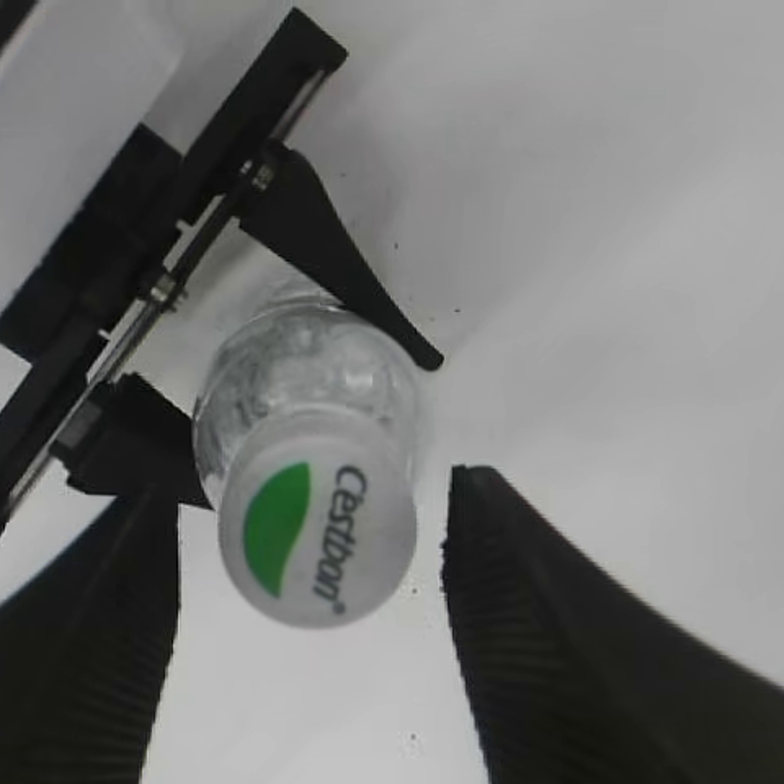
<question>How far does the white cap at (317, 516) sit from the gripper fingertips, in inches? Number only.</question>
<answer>0.1</answer>
